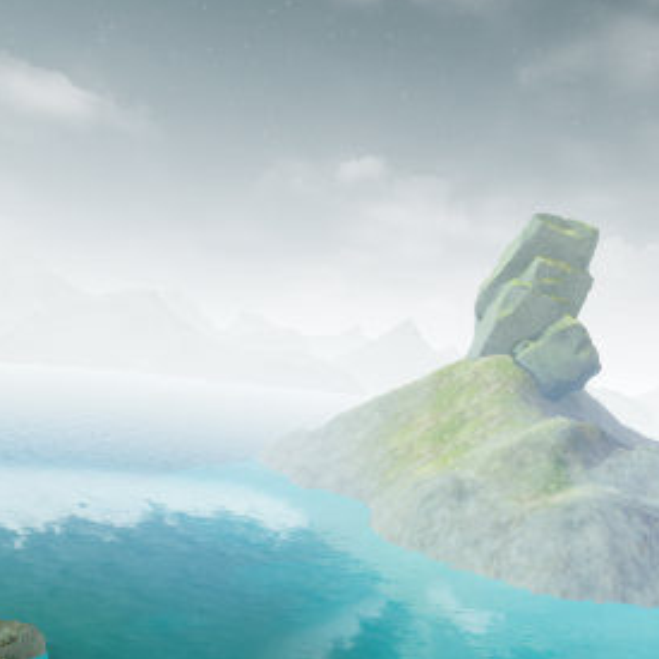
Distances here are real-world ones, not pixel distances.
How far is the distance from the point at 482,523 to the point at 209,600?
17233 mm

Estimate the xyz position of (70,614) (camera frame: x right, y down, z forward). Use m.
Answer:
(-16.65, 18.52, 46.71)

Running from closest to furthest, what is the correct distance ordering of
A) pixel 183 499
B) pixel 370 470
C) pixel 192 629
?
pixel 192 629 < pixel 370 470 < pixel 183 499

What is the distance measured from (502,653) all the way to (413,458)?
26803mm

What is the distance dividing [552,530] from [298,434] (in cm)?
4151

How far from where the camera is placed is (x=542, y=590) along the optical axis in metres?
36.6

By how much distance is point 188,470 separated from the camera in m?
74.0

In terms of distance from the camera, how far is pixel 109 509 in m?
63.1

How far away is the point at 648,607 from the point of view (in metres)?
36.1

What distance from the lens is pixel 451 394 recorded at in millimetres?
65957

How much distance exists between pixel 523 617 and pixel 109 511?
39.4 m

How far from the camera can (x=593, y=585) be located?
3689 cm

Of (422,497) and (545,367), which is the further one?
(545,367)

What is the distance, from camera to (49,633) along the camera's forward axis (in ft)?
147

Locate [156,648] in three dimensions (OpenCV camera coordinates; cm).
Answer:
(-872, 1622, 3645)

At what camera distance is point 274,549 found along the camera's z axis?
54.8 m

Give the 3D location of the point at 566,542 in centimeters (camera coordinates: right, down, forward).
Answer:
(1243, 1141, 3902)

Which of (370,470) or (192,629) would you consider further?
(370,470)

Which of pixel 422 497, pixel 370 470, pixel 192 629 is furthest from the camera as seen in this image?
pixel 370 470

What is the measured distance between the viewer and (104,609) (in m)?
47.4

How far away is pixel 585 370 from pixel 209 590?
121ft

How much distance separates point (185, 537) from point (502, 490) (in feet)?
86.8
